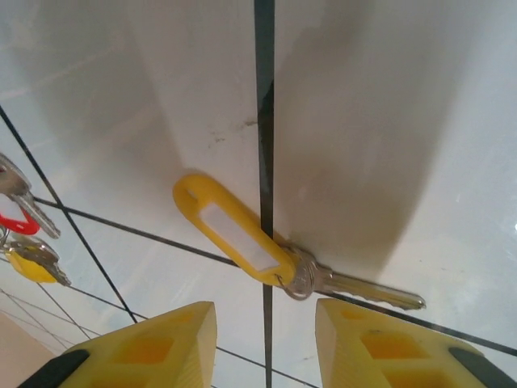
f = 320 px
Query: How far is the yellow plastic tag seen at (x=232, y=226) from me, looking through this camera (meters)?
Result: 0.102
